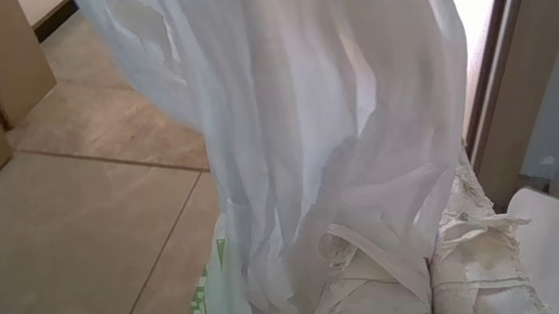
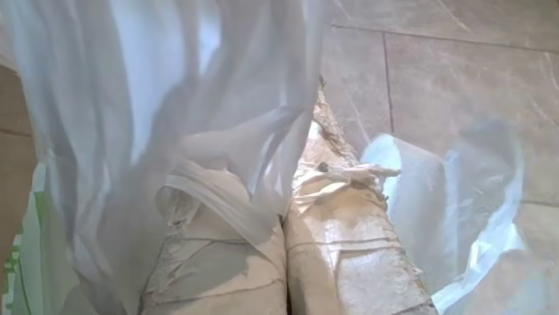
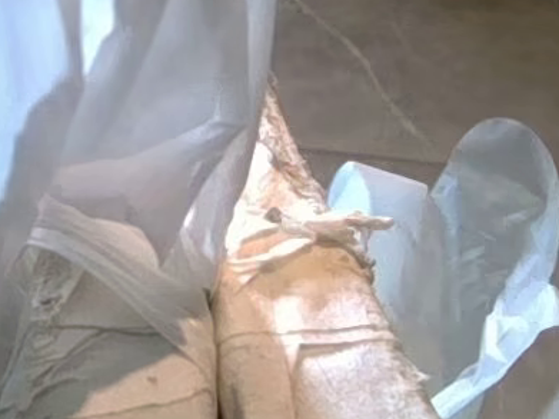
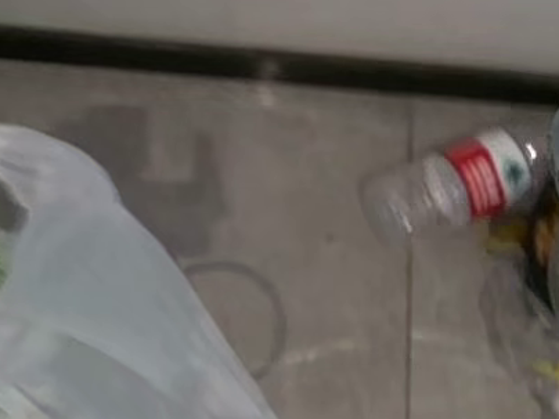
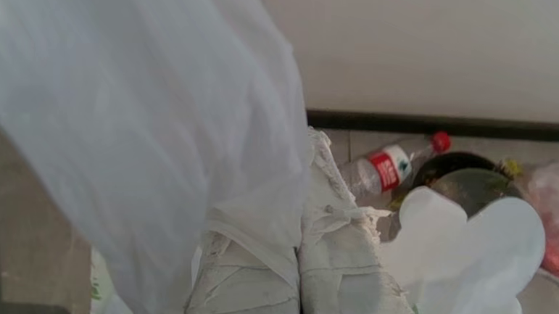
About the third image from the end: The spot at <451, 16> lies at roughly 126.3 centimeters from the camera.
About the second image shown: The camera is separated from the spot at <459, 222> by 92.5 centimeters.
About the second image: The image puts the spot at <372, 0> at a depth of 132.6 centimeters.
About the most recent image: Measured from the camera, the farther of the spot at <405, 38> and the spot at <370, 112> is the spot at <370, 112>.
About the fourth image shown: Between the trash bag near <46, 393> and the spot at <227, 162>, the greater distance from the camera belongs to the spot at <227, 162>.
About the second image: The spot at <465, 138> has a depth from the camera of 105.7 centimeters.
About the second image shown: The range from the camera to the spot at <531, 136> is 108.9 centimeters.
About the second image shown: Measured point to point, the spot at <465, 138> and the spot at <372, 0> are 42.8 centimeters apart.
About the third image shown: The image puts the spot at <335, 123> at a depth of 109.5 centimeters.
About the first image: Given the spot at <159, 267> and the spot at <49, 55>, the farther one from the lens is the spot at <49, 55>.
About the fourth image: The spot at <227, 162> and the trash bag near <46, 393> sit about 36.0 centimeters from each other.
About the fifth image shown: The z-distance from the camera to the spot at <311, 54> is 65.9 centimeters.
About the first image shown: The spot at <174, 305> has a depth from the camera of 85.8 centimeters.
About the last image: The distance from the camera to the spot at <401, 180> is 72.7 centimeters.
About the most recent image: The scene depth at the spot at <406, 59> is 66.6 centimeters.
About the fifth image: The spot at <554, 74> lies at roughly 69.9 centimeters from the camera.
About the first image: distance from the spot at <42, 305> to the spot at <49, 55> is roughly 79.8 centimeters
